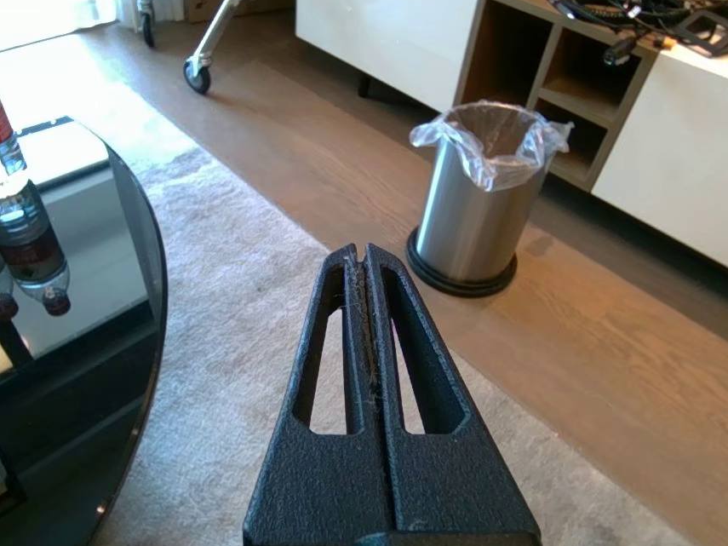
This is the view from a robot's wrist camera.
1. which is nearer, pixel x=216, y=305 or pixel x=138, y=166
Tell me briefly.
Pixel x=216, y=305, I think.
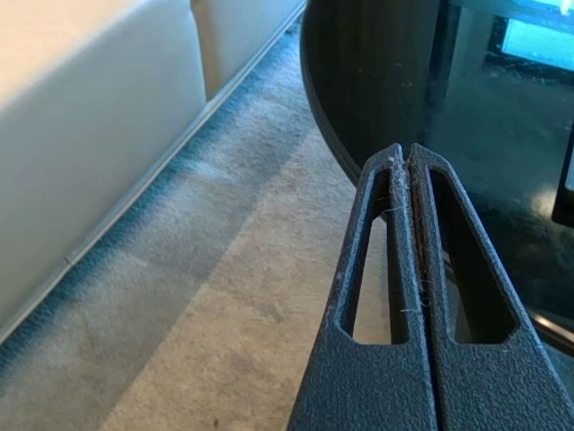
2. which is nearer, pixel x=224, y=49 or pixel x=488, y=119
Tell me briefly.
Pixel x=488, y=119, I think.
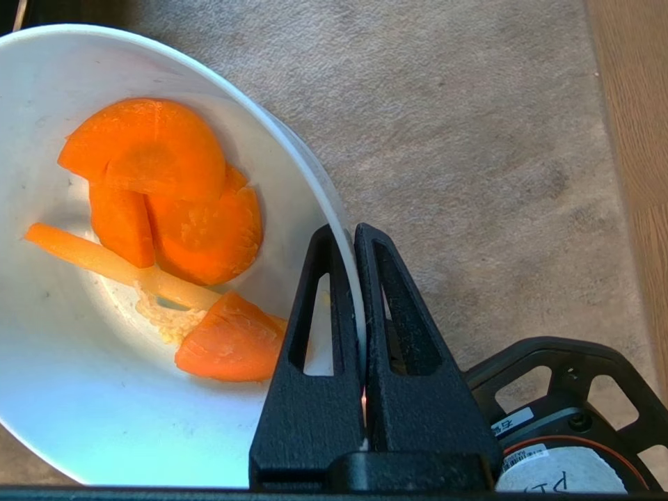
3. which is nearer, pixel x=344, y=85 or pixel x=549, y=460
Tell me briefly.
Pixel x=549, y=460, I think.
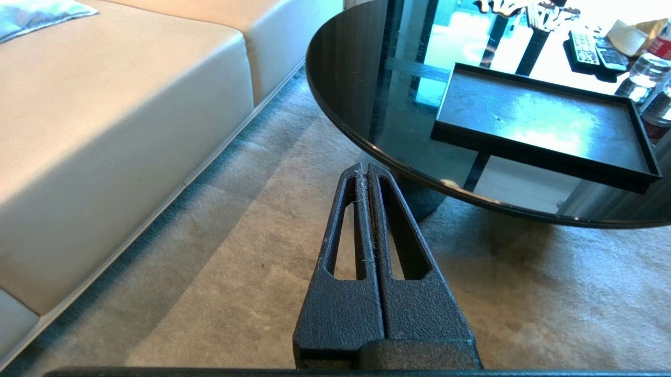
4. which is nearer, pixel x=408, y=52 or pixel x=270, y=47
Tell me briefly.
Pixel x=408, y=52, I think.
